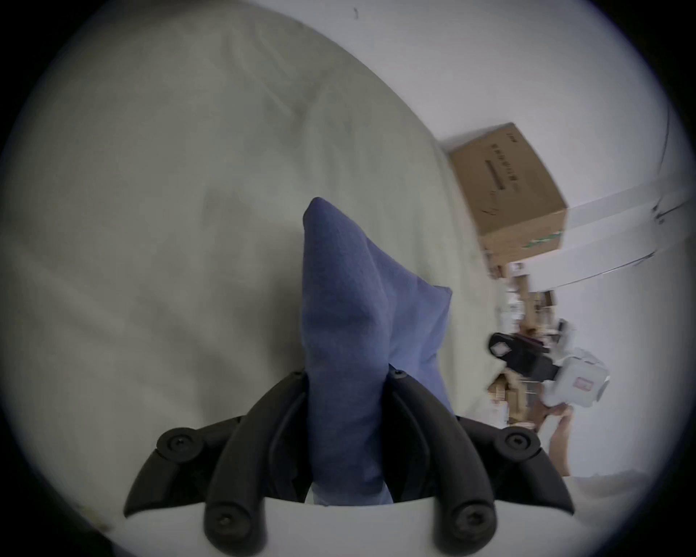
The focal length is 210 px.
Looking through the camera, point <426, 127> is about 0.850 m away.
The camera's distance to point <252, 226> comes out to 0.134 m.
Measured from the camera, the farther of point <470, 327> and point <277, 412> is point <470, 327>.
Measured from the camera, the closer of point <368, 400> and point <329, 183> is point <368, 400>.
The direct distance between point <252, 226> and point <470, 327> works out to 0.478 m.
The distance from the camera to point <370, 400> is 0.081 m.
As the crow flies, point <329, 183> to point <368, 400> is 0.196 m.
The distance from point <426, 127> to point <277, 412> is 1.245 m.
